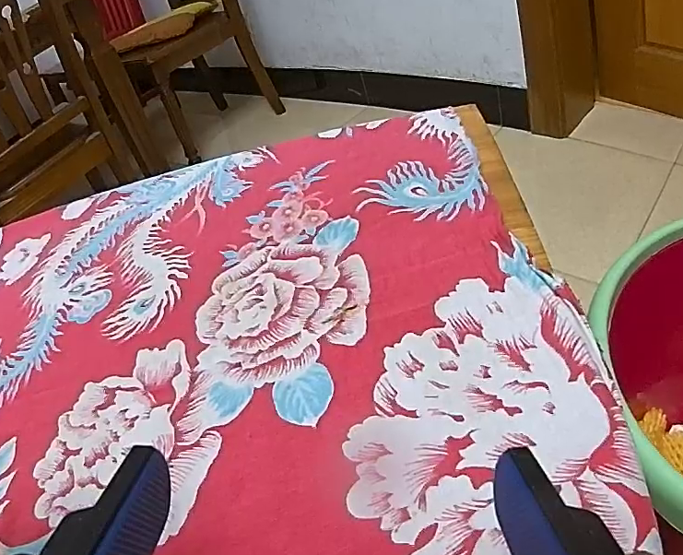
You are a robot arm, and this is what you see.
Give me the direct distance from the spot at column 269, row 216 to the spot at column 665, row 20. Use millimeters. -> They're about 1357 millimeters apart.
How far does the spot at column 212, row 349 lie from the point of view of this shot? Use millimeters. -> Roughly 321 millimeters from the viewpoint.
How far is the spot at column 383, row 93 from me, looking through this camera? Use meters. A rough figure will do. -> Depth: 1.75 meters.
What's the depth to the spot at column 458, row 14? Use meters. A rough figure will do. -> Maybe 1.38 meters.
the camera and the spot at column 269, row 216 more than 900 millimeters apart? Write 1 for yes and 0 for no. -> 0
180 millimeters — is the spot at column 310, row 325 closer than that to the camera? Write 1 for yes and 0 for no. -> 0
